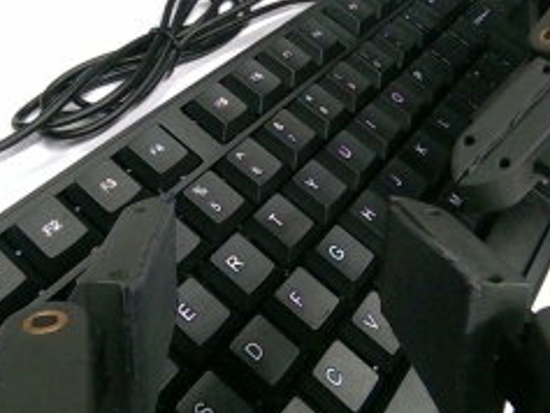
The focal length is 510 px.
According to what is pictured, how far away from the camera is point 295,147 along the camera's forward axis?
0.532 feet

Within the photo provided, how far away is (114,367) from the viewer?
0.070 meters

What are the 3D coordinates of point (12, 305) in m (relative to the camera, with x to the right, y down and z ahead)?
(-0.062, 0.023, 0.114)

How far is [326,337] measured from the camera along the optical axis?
0.136 meters

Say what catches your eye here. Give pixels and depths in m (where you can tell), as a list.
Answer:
- black cable [140,59]
- keyboard [291,193]: 0.156 m

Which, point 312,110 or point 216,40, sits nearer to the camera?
point 312,110

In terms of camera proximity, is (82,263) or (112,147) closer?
(82,263)

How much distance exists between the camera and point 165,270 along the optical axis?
0.086 m

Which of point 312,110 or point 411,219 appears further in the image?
point 312,110

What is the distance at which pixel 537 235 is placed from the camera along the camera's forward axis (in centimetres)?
17.6

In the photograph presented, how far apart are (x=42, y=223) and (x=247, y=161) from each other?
6.1cm

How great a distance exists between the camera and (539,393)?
0.065m

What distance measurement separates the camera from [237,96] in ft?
0.569

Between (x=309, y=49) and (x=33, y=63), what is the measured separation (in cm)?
10.4

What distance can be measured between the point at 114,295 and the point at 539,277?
0.488 ft

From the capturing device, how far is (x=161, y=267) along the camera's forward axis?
3.26 inches

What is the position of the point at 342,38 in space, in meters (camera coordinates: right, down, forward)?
(0.027, -0.068, 0.205)

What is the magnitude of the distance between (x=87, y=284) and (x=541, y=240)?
0.529 ft
